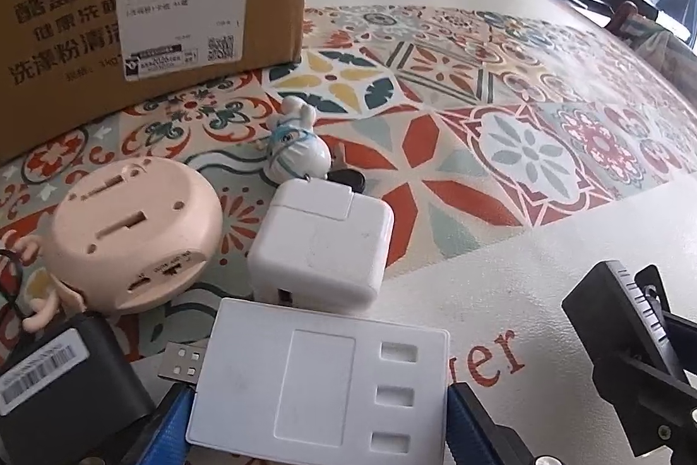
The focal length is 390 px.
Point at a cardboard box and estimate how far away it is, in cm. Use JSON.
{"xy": [33, 82], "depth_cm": 15.3}
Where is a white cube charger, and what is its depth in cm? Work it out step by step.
Pixel: (317, 253)
Opposite edges: (257, 234), (386, 258)
Apparent span = √((386 - 257)² + (258 - 234)²) = 131 px
Actual span ≈ 4.3 cm
Depth = focal length · actual span / apparent span = 390 · 4.3 / 131 = 12.8 cm
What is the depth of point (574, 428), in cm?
12.4
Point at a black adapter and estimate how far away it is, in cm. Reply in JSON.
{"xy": [65, 393], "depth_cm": 9.5}
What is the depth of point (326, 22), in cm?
28.2
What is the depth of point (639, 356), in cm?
9.6
